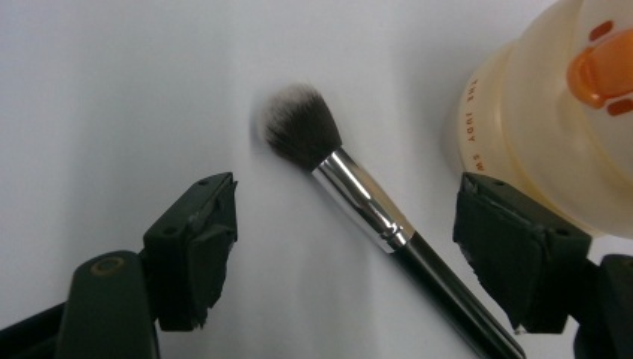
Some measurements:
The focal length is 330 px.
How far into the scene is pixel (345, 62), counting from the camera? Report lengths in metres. Close to 0.170 m.
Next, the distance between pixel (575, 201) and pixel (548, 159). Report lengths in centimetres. It comes to 1.8 cm.
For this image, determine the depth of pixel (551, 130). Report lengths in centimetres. Roughly 11.2 cm.
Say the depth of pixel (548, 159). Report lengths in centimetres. The camera is 11.6 cm from pixel (548, 159).
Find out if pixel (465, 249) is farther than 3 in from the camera yes
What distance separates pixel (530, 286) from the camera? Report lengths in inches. I'd estimate 2.7 in.
